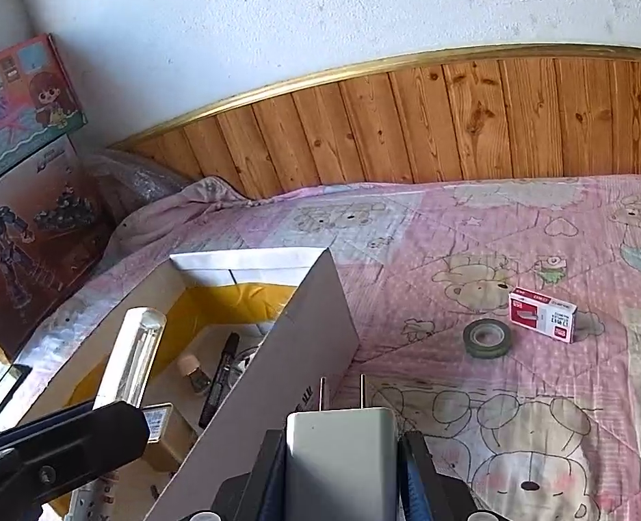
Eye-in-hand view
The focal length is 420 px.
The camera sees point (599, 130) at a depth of 562 millimeters.
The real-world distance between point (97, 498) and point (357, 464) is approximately 82 millimeters.
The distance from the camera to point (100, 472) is 97 millimeters.
